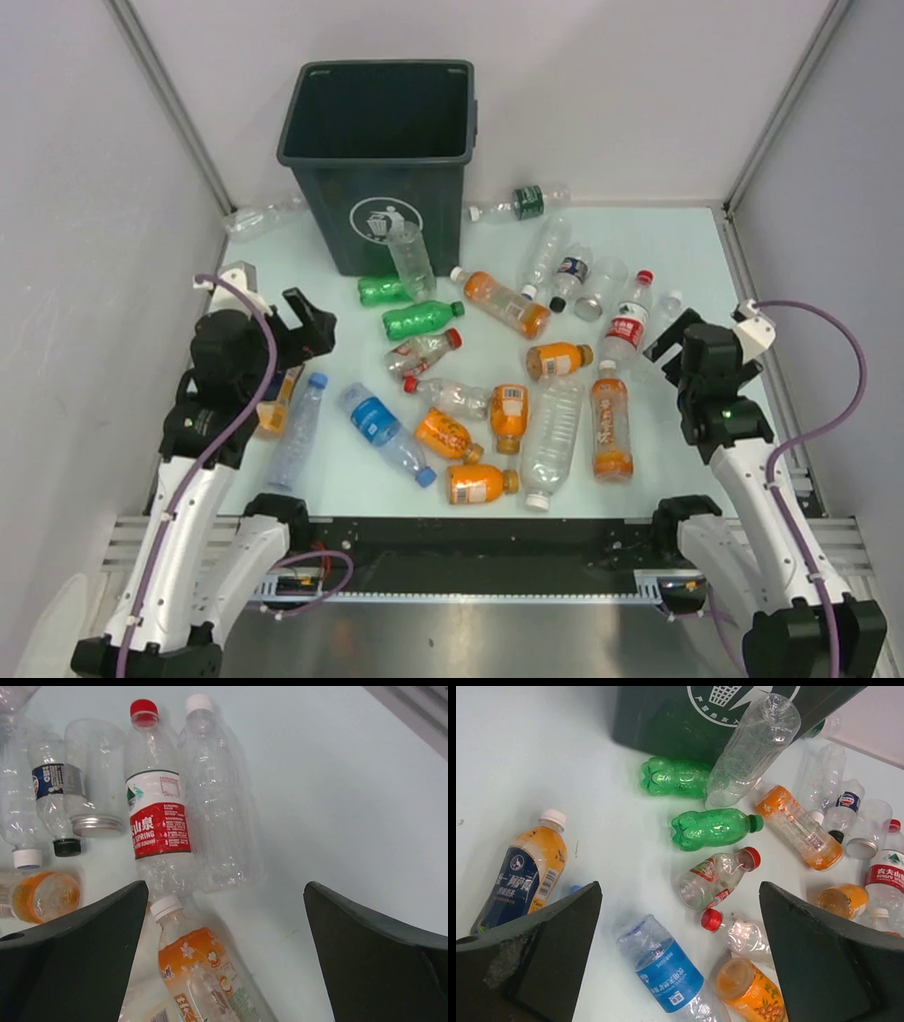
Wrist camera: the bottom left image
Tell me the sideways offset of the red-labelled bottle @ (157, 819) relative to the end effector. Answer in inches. From here, 2.6 inches left.
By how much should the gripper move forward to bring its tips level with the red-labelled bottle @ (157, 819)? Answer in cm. 11.4 centimeters more.
